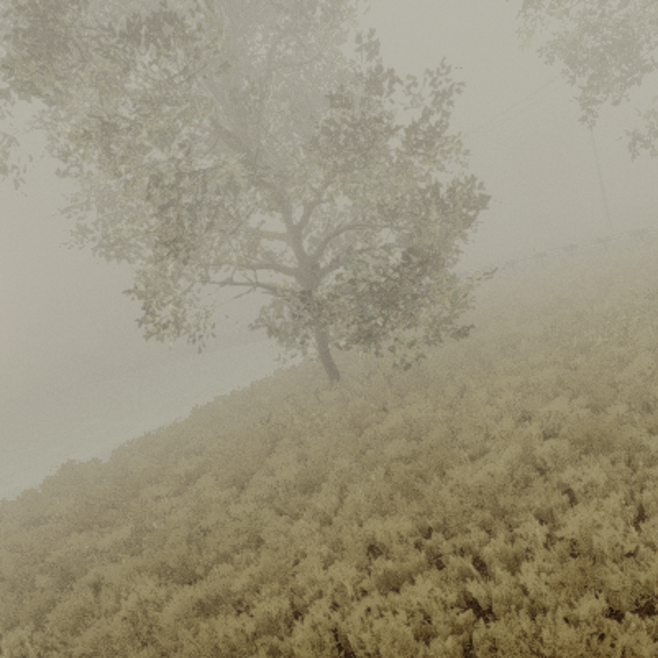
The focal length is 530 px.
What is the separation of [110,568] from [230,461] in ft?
14.4

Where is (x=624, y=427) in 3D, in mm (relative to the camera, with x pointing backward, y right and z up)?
(-7709, 4742, -1579)

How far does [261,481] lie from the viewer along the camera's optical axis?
36.6 ft

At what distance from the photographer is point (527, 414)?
10.1m

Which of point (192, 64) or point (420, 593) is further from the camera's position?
point (192, 64)

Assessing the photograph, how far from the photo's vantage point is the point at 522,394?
10954mm

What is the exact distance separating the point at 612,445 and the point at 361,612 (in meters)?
4.68

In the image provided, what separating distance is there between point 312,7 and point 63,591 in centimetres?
1435

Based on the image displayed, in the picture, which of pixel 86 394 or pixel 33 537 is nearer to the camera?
pixel 33 537

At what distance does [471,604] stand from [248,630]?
255 cm

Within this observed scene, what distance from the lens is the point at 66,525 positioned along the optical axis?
12204 mm

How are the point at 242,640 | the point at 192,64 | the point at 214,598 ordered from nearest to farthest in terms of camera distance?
the point at 242,640 < the point at 214,598 < the point at 192,64

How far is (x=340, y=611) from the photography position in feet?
19.8

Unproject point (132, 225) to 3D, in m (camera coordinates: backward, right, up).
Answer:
(-12.07, -4.00, 2.05)

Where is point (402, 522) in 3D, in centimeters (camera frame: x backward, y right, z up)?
(-662, 99, -258)

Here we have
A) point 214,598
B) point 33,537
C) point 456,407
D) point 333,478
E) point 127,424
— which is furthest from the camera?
point 127,424

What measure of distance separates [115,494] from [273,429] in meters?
4.13

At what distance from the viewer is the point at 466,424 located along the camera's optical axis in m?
9.98

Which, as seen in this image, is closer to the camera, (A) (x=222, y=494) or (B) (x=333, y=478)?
(B) (x=333, y=478)

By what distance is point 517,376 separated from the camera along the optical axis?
10966mm

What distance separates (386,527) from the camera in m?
6.70
